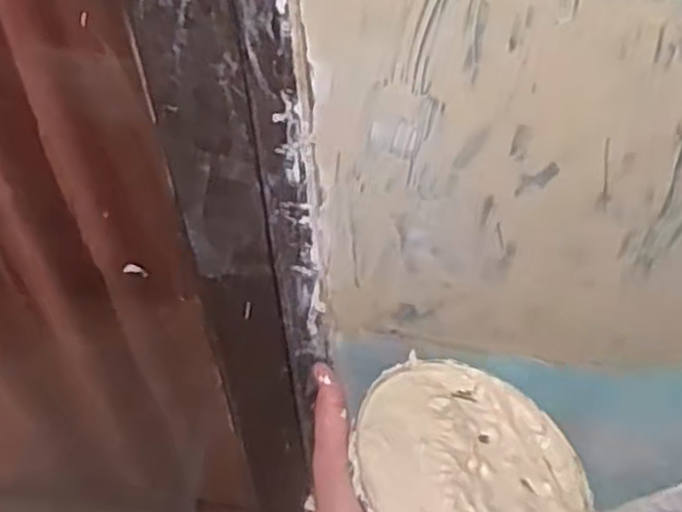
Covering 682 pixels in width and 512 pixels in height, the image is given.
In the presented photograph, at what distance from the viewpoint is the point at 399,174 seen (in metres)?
0.560

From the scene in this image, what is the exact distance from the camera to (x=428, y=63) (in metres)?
0.492

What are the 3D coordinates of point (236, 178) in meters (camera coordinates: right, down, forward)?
(-0.081, -0.060, 0.595)

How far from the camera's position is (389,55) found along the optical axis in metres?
0.491

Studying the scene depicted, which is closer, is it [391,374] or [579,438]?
[391,374]

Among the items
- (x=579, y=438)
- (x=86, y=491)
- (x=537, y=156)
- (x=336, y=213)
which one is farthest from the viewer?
(x=86, y=491)

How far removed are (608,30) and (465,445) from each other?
0.261 metres

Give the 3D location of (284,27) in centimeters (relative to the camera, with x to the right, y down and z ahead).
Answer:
(-3.6, -14.5, 48.8)

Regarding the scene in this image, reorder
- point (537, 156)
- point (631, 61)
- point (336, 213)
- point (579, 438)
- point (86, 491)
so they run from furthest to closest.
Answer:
point (86, 491) > point (579, 438) > point (336, 213) > point (537, 156) > point (631, 61)

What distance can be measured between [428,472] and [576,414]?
1.117 feet

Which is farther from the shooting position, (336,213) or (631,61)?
(336,213)

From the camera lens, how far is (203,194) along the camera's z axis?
24.07 inches

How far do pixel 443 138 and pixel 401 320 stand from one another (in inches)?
7.33

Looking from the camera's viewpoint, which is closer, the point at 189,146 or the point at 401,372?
the point at 401,372

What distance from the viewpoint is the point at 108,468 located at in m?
1.299

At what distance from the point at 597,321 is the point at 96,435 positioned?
3.037 feet

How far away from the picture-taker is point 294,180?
0.574m

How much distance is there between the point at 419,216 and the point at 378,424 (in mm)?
174

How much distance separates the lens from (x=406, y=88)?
0.507 metres

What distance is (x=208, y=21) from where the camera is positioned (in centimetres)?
50.2

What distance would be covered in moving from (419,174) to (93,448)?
0.950 meters

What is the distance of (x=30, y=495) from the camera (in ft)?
4.073

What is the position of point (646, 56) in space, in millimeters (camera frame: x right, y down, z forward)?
(182, -119, 469)
